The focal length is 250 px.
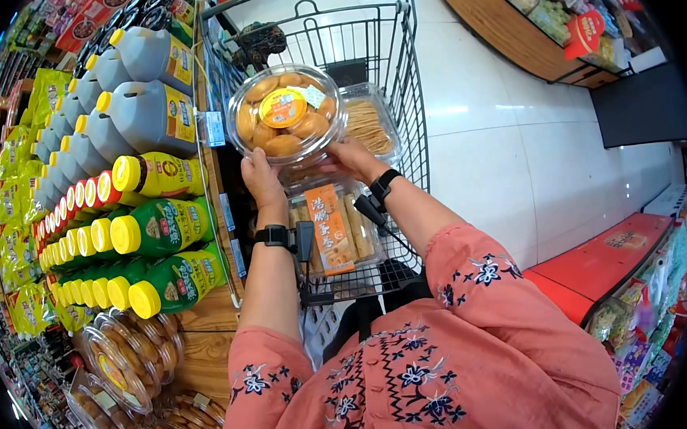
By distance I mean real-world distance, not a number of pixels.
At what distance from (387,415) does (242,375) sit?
188mm

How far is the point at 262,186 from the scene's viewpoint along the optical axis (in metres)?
0.408

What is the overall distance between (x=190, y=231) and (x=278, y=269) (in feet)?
0.587

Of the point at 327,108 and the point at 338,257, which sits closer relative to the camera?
the point at 327,108

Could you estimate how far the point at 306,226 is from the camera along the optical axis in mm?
417

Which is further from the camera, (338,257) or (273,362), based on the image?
(338,257)

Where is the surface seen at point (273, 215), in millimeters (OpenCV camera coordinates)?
(-115, 2, 395)

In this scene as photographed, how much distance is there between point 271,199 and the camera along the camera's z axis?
0.403 m

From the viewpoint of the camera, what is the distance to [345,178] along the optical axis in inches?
25.37

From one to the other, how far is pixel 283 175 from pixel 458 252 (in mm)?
444

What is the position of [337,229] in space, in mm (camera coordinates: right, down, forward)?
(-15, 34, 575)

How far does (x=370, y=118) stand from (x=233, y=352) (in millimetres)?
590

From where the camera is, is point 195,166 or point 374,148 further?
point 374,148

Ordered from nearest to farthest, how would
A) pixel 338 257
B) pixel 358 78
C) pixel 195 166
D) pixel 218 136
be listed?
pixel 195 166 → pixel 218 136 → pixel 338 257 → pixel 358 78

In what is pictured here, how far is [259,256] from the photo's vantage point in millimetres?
363

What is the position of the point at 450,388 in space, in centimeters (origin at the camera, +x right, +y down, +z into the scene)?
(9.5, 14.8, 15.9)

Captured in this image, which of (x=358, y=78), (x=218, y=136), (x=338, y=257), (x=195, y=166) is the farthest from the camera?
(x=358, y=78)

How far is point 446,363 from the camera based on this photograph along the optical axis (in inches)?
7.56

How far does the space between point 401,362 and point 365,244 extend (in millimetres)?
375

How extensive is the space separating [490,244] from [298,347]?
0.301 metres

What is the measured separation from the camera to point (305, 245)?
1.339 feet

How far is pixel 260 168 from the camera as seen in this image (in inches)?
16.19

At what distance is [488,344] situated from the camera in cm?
17.6
